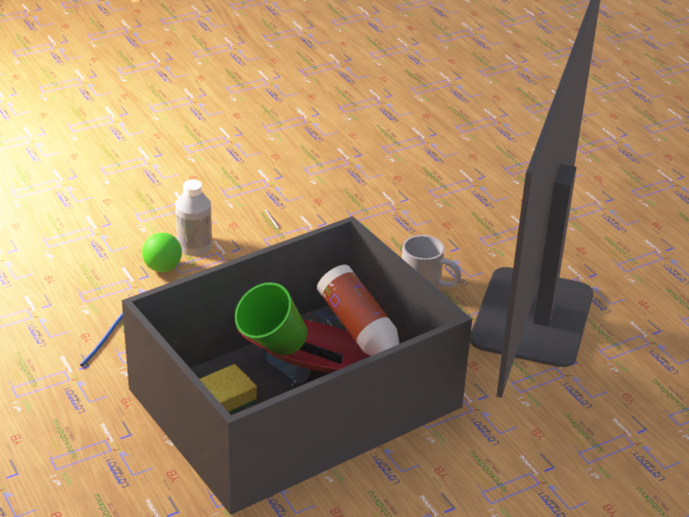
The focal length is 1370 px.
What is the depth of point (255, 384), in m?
2.019
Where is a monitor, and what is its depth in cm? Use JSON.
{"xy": [543, 239], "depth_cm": 208.3}
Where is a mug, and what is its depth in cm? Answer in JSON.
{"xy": [429, 259], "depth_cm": 221.1}
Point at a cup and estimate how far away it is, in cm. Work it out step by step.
Position in the image: (268, 315)
Edge pixels: (242, 298), (306, 336)
Apparent span = √((306 − 242)² + (336 − 298)²) = 74 px
Physical span ≈ 10.4 cm
Distance = focal length × physical span ÷ apparent span = 1370 × 10.4 ÷ 74 = 192.5 cm
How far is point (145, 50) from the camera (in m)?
2.908
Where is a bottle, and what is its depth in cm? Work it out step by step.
Position in the image: (357, 310)
Edge pixels: (328, 271), (386, 348)
Apparent span = √((386 − 328)² + (348 − 271)²) = 96 px
Physical span ≈ 14.8 cm
Distance = focal length × physical span ÷ apparent span = 1370 × 14.8 ÷ 96 = 211.2 cm
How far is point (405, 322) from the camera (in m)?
2.088
